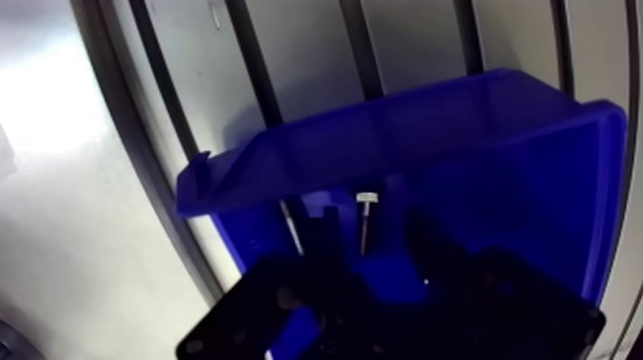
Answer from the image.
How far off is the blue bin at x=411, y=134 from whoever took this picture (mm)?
115 millimetres

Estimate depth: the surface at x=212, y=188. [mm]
130 millimetres

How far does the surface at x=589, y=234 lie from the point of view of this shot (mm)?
107 millimetres

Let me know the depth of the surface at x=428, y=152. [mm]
99 millimetres

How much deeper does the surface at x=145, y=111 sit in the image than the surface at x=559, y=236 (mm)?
46 millimetres

